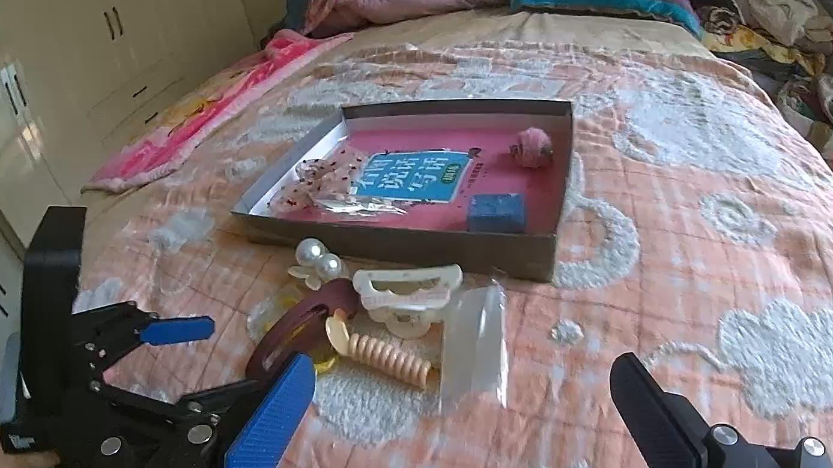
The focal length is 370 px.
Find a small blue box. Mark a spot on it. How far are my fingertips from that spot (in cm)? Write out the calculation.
Where the fingertips would meet: pixel (466, 355), depth ≈ 12.9 cm
Small blue box: pixel (494, 213), depth ≈ 26.1 cm
Forward = object depth − fingertip depth = 26.1 − 12.9 = 13.2 cm
Right of the fingertips ≈ 2.1 cm
Down from the fingertips ≈ -6.5 cm
Total distance = √(forward² + right² + down²) = √(13.2² + 2.1² + (-6.5)²) = 14.9 cm
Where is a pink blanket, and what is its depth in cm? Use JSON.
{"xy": [154, 156], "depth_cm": 60.9}
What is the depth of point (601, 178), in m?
0.32
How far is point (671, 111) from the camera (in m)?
0.41
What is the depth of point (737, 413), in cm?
16.0
